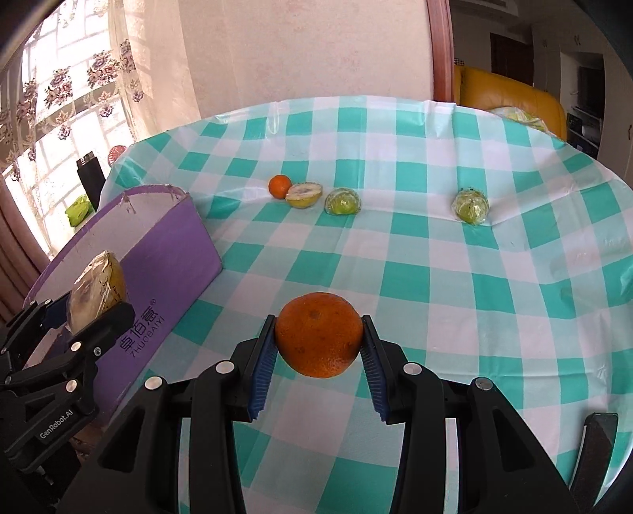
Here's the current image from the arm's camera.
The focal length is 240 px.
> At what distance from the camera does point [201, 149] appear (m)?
0.468
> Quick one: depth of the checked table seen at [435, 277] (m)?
0.268
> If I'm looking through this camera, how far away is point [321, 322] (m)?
0.101
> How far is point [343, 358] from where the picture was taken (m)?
0.098
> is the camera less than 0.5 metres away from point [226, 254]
yes
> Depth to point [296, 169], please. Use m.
0.462
